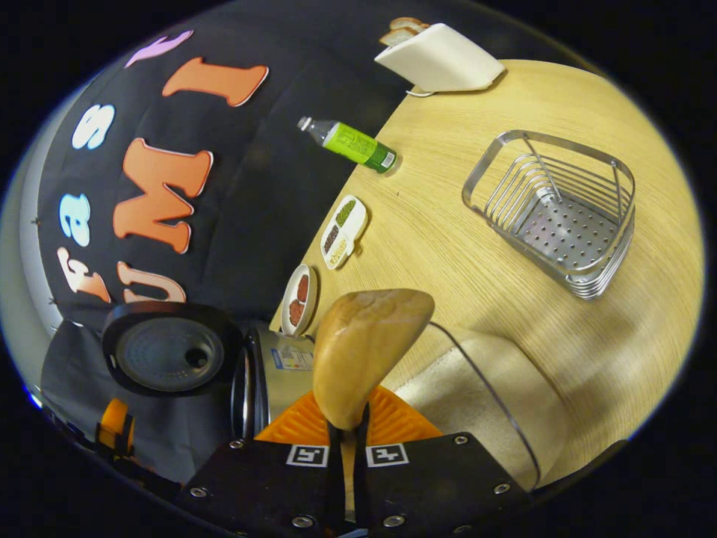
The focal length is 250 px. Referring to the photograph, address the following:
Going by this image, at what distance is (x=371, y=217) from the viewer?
0.450 metres

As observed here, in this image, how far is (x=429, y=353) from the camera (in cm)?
23.3

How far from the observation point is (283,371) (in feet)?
0.806

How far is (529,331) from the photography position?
15.6 cm

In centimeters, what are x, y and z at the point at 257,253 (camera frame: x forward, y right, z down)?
(73.4, -33.3, -5.9)

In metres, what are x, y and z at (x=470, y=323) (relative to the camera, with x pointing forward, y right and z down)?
(0.211, 0.112, 0.060)

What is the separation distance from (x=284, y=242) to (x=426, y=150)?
21.56 inches

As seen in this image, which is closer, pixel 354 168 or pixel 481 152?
pixel 481 152

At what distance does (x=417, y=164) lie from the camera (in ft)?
1.210

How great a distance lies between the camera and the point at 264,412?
18.6 centimetres

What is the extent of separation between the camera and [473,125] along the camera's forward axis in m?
0.265

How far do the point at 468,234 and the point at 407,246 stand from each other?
0.104 metres

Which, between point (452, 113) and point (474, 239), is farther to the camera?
point (452, 113)

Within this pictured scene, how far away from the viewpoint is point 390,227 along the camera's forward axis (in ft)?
1.265

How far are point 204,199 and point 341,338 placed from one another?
0.705 m

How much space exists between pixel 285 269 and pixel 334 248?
36.3 centimetres

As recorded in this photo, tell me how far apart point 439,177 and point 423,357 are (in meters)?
0.276

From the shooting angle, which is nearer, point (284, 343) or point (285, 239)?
point (284, 343)

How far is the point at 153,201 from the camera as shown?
48.7cm

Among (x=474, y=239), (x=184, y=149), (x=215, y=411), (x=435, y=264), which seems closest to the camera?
(x=474, y=239)

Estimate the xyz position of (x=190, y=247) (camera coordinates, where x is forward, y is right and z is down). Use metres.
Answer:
(0.632, -0.547, -0.083)

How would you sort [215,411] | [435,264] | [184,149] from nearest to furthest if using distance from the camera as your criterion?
[435,264]
[184,149]
[215,411]

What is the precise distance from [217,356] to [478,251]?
0.410 meters
